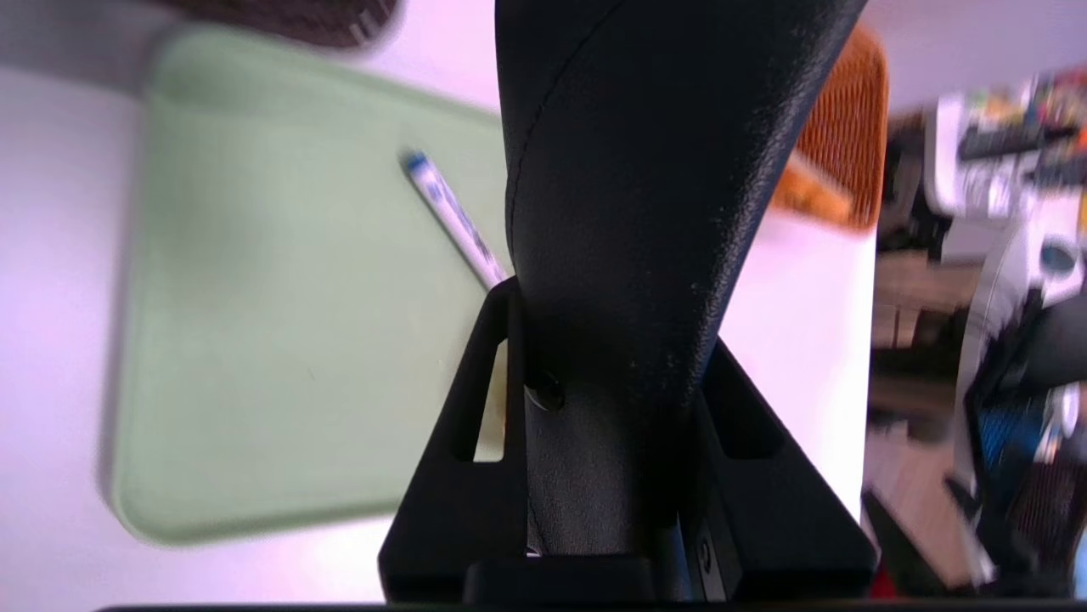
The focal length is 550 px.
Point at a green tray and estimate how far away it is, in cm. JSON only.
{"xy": [303, 296], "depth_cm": 31.8}
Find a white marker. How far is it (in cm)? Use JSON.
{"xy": [420, 168], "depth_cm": 34.7}
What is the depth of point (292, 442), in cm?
31.5
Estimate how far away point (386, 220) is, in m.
0.345
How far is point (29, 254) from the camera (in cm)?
25.1
